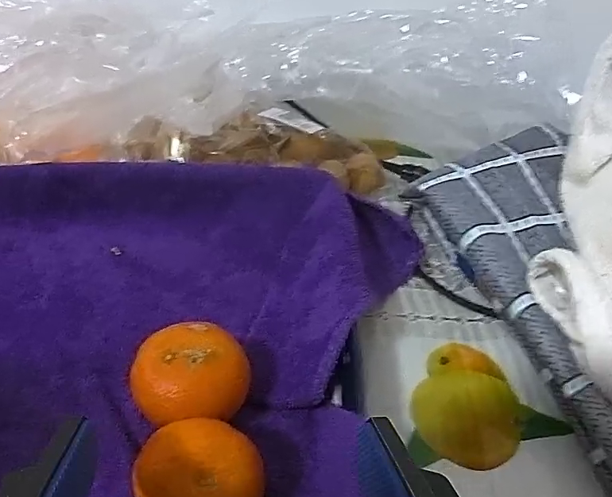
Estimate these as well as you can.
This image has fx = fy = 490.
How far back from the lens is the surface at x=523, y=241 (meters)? 0.227 meters
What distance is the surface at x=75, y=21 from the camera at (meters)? 0.268 meters
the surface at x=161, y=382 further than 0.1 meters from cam yes
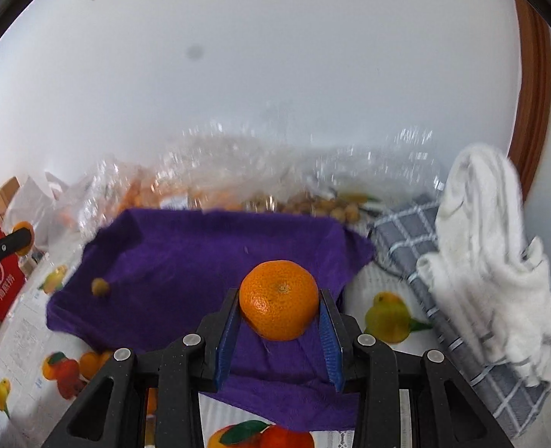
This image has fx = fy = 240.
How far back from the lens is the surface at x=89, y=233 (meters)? 0.332 meters
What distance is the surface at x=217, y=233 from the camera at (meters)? 0.311 meters
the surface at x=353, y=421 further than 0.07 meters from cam yes
